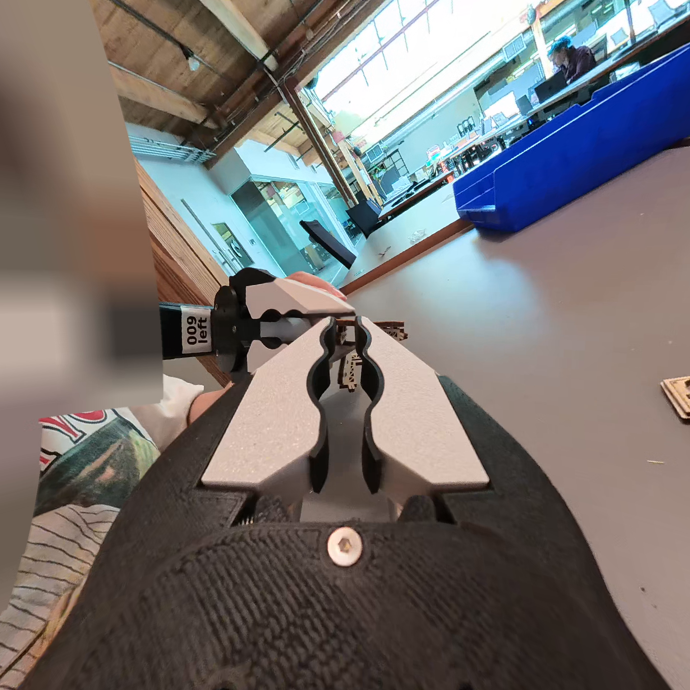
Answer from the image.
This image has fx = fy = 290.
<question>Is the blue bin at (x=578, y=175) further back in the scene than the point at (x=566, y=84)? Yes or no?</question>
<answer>No.</answer>
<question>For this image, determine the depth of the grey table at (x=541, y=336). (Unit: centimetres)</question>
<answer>About 23.3 cm.</answer>
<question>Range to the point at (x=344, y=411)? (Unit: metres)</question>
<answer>About 0.306 m.</answer>
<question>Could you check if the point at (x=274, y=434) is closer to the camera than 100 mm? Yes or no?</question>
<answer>Yes.</answer>
